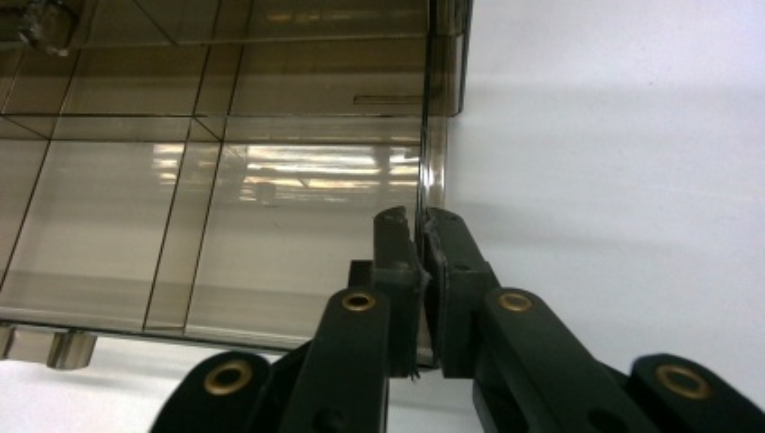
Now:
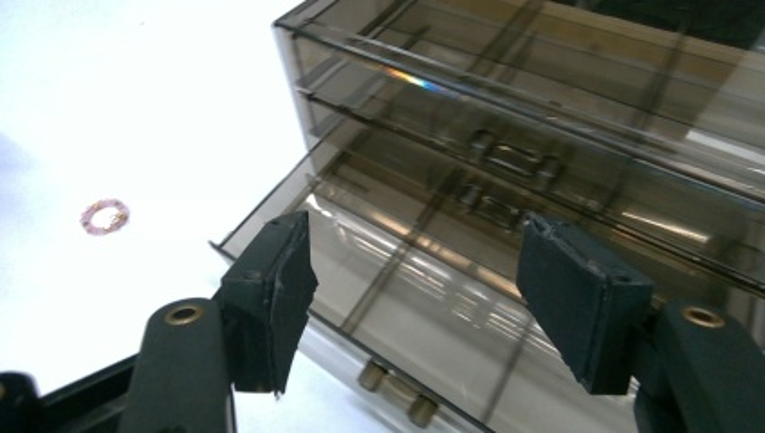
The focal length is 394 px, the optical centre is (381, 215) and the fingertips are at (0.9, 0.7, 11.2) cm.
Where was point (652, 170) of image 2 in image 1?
out of view
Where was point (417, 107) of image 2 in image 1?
out of view
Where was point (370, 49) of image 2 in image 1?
out of view
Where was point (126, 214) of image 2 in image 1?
out of view
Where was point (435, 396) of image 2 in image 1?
[73, 328]
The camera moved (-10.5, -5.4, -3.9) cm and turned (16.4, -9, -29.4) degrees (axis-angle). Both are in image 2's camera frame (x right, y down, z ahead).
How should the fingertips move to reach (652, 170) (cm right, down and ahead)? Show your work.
In image 1: out of view, so can't triangulate
Depth ≈ 12.0 cm
Right of the camera = (x − centre x) × depth / focal length = (652 − 381) × 12.0 / 394 = 8.3 cm
Down from the camera = (y − centre y) × depth / focal length = (170 − 215) × 12.0 / 394 = -1.4 cm
From the fingertips = (right, down, depth) − fingertips = (8.3, -1.4, 12.0) − (0.9, 0.7, 11.2) = (7.4, -2.1, 0.8) cm
Is that point where the fingertips would close? no
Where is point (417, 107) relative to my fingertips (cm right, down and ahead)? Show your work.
In image 1: out of view, so can't triangulate
Depth ≈ 15.9 cm
Right of the camera = (x − centre x) × depth / focal length = (417 − 381) × 15.9 / 394 = 1.5 cm
Down from the camera = (y − centre y) × depth / focal length = (107 − 215) × 15.9 / 394 = -4.4 cm
From the fingertips = (right, down, depth) − fingertips = (1.5, -4.4, 15.9) − (0.9, 0.7, 11.2) = (0.6, -5.1, 4.7) cm
Is that point where the fingertips would close? no
